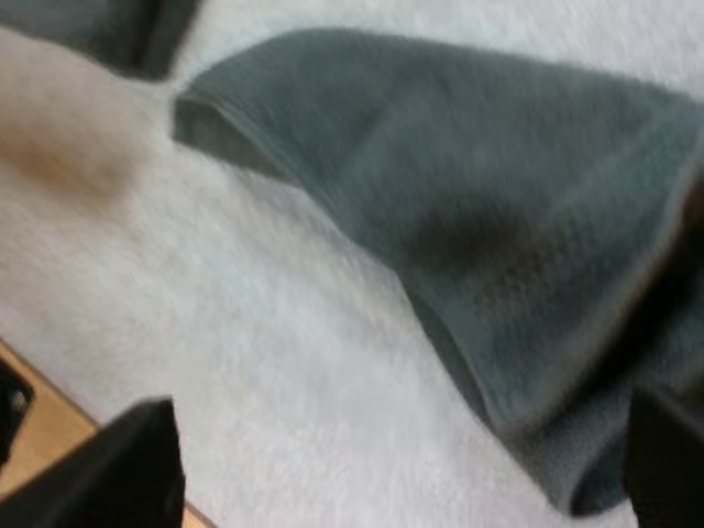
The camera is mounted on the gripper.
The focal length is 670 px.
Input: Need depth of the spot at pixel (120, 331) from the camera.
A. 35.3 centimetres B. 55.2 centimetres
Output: A. 35.3 centimetres
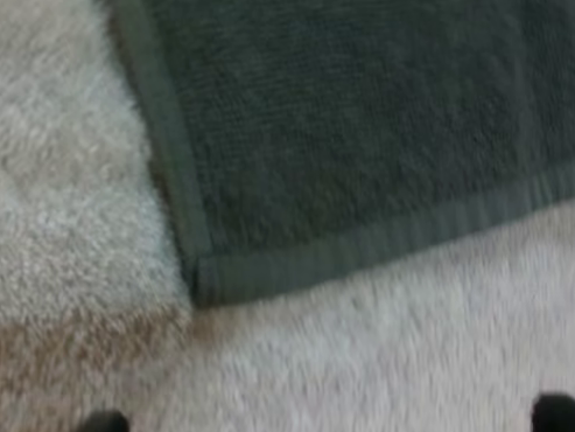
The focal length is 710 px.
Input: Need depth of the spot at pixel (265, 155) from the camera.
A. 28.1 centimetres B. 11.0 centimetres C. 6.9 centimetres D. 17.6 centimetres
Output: D. 17.6 centimetres
